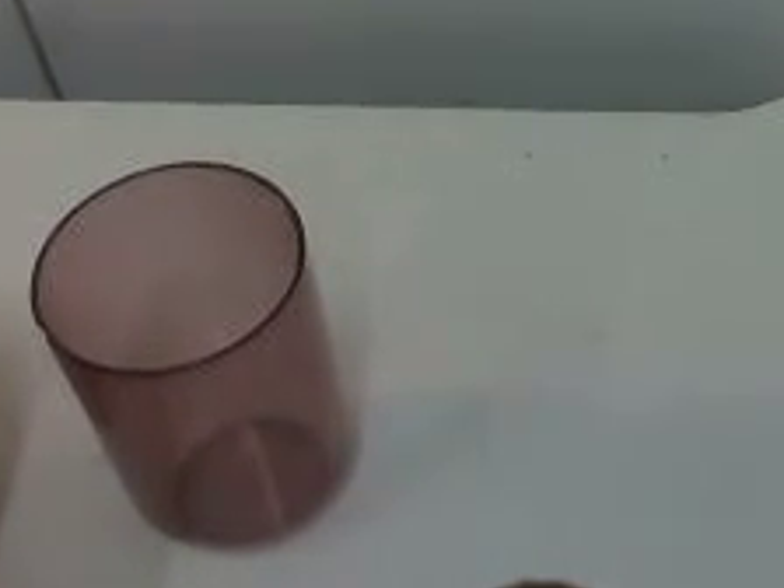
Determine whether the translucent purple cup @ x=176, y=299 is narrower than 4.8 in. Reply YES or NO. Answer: YES
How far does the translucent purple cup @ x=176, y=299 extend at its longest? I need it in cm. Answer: Estimated 10.7 cm.
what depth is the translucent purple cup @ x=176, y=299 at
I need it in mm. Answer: I'd estimate 578 mm.
